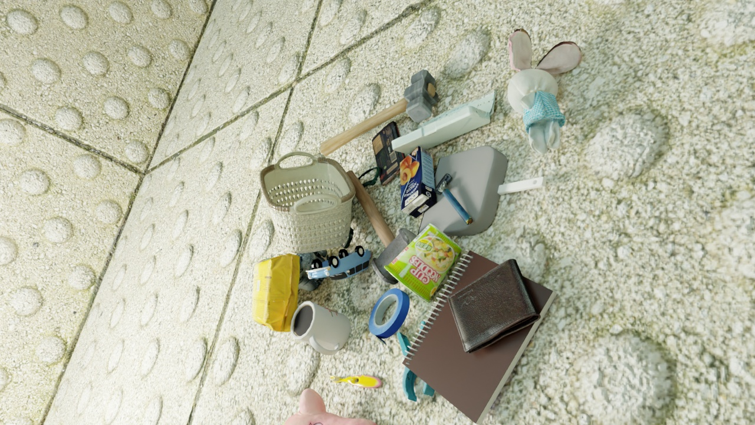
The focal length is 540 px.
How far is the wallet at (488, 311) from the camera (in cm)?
77.7
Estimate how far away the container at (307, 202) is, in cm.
115.4
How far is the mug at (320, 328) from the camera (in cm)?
103.8
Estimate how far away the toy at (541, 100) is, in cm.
88.6
